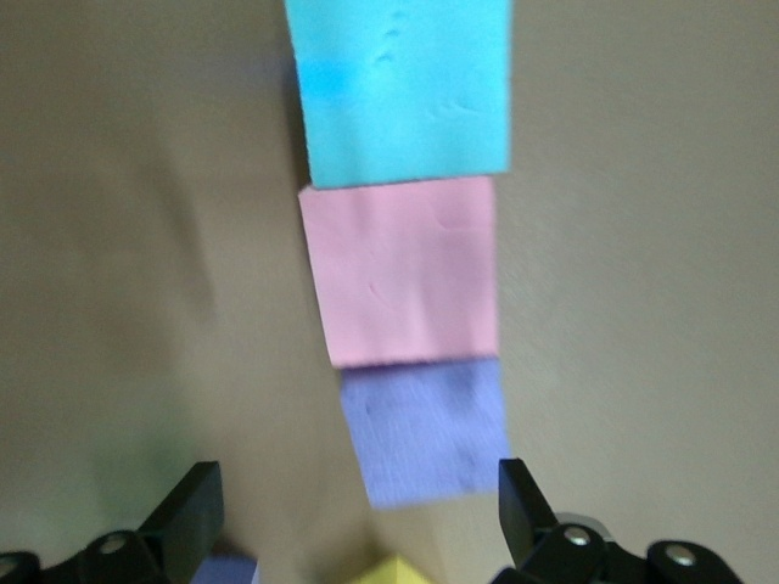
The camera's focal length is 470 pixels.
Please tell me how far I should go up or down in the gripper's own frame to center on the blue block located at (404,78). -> Up by 12.4 centimeters.
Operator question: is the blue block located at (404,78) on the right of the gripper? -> Yes.
